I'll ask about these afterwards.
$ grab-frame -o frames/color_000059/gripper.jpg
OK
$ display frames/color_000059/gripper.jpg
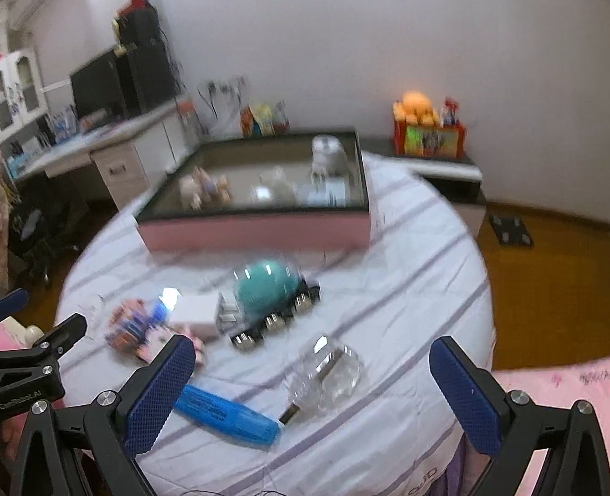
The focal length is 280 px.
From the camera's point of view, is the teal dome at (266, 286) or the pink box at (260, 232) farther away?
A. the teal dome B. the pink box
B
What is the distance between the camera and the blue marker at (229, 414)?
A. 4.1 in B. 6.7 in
B
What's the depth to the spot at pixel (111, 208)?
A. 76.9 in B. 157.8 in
A
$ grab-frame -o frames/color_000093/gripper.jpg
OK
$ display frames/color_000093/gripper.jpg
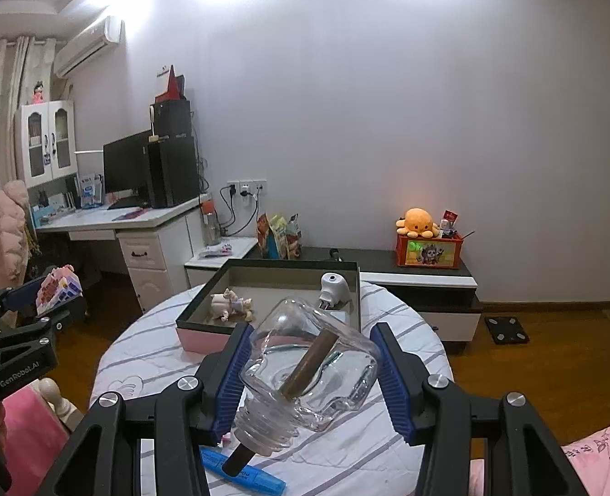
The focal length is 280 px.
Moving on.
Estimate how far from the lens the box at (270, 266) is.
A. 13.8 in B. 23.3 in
B
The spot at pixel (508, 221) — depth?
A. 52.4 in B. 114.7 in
A
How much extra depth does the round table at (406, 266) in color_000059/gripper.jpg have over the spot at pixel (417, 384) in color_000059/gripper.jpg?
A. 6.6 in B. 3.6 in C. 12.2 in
B
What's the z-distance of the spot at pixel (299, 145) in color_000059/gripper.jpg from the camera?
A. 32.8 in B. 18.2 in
B
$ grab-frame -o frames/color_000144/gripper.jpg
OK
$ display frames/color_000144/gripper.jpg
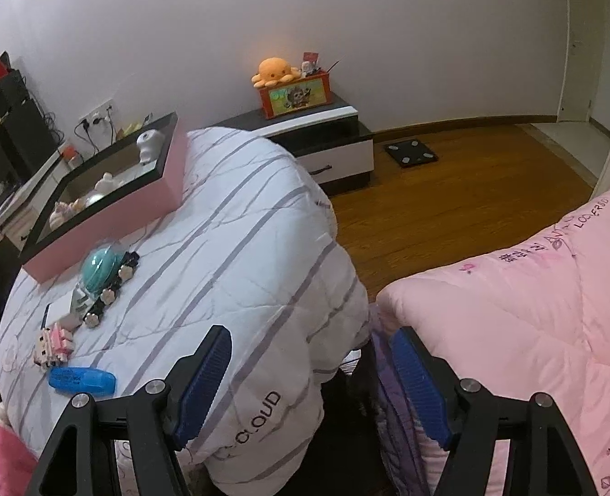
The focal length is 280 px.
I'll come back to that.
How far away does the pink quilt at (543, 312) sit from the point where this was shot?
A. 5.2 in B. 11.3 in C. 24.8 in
B
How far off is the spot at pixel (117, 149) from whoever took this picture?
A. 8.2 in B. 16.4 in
B
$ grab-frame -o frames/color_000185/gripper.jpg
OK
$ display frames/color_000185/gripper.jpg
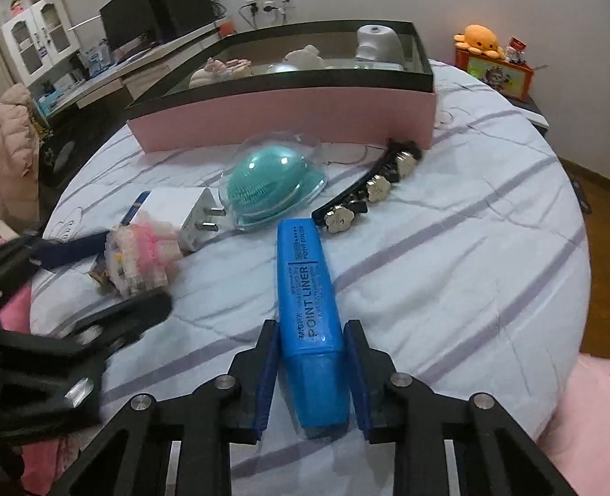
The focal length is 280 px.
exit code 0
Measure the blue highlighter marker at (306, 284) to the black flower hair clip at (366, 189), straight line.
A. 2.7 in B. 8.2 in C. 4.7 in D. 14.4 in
A
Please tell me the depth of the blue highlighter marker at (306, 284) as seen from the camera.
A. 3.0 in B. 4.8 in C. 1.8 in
B
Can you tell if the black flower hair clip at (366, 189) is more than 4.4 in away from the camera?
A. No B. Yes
B
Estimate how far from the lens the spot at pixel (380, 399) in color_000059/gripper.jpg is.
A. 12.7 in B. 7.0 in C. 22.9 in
B
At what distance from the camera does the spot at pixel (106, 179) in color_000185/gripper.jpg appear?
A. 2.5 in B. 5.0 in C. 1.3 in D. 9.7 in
D
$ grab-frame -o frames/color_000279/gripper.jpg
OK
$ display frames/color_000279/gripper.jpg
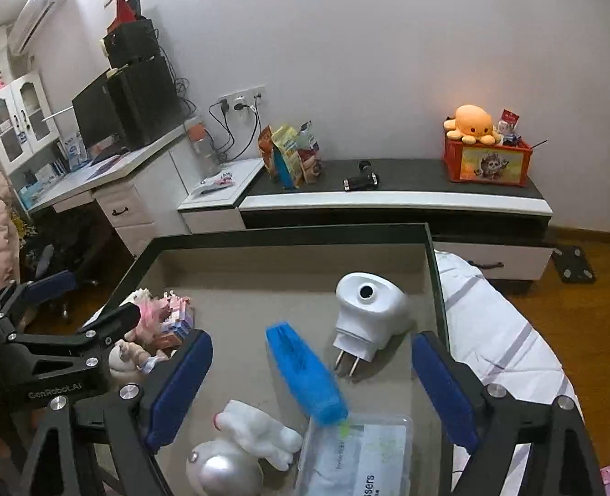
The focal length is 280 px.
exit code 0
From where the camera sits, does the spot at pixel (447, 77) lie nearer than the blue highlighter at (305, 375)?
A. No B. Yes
A
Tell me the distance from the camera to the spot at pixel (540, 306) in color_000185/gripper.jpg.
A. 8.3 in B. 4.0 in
B
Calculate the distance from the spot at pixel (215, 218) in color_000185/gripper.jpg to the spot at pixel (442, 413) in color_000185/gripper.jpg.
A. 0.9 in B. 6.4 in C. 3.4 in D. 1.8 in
B
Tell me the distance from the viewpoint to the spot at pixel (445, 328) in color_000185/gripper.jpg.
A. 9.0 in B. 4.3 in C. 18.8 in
B
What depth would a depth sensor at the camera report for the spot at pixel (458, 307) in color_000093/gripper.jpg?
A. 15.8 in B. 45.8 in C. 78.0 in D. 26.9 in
B
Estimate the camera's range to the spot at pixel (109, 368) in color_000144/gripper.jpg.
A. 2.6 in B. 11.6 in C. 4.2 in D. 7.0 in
D
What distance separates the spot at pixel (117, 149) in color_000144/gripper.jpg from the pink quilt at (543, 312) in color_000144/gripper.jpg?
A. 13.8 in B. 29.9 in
B
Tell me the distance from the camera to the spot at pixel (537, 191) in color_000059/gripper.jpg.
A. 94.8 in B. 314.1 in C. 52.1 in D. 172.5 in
C
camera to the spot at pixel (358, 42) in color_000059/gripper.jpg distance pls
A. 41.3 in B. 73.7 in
A
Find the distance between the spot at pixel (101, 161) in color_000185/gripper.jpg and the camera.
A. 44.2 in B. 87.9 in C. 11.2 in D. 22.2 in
C
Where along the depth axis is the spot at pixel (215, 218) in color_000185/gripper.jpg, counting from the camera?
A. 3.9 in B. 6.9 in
B
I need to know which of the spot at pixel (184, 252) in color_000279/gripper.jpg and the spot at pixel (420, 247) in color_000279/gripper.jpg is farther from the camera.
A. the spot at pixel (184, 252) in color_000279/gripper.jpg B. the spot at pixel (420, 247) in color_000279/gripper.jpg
A
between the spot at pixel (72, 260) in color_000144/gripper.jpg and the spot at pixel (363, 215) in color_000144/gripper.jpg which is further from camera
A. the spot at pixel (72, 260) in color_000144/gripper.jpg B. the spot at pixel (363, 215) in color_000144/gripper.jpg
B
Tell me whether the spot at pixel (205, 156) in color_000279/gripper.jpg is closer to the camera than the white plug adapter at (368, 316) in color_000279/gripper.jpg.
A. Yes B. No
B
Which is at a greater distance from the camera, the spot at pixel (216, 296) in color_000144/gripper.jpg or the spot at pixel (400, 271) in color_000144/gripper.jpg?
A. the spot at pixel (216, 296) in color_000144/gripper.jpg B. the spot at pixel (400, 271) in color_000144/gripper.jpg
B
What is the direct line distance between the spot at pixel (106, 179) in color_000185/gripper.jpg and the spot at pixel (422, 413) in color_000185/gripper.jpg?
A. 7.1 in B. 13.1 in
B
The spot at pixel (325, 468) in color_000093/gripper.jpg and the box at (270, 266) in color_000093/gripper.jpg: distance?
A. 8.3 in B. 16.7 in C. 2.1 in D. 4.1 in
B
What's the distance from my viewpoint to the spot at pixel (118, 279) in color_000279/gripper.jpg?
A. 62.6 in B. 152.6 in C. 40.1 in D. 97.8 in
A
